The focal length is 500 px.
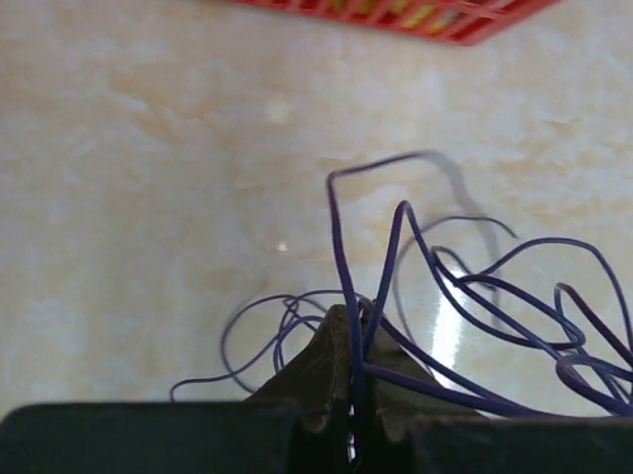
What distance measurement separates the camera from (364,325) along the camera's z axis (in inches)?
4.85

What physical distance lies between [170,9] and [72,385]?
0.22 metres

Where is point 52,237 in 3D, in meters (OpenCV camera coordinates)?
(-0.143, 0.001, 0.279)

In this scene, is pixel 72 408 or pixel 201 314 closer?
pixel 72 408

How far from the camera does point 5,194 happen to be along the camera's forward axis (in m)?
0.28

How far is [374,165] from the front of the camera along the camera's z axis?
30.1 cm

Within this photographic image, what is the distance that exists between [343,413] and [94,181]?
0.25 metres

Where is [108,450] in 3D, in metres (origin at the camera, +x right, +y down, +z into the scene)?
(-0.014, 0.014, 0.033)

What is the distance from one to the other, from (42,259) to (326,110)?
0.585 feet

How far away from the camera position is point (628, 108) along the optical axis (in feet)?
1.06

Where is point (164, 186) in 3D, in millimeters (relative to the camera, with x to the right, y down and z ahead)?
(-85, -28, 286)

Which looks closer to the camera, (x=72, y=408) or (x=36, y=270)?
(x=72, y=408)

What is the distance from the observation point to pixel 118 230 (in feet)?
0.93

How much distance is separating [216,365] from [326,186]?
0.402ft

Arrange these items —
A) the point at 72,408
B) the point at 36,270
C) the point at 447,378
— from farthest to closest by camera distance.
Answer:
1. the point at 447,378
2. the point at 36,270
3. the point at 72,408

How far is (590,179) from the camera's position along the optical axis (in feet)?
1.04

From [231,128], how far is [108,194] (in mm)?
77

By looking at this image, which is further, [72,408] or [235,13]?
[235,13]

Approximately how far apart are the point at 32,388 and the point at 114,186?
0.12 metres

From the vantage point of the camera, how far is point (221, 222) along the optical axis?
0.951 feet

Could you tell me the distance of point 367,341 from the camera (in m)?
0.11

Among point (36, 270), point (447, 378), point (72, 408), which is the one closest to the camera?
point (72, 408)

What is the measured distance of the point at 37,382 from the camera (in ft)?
0.91
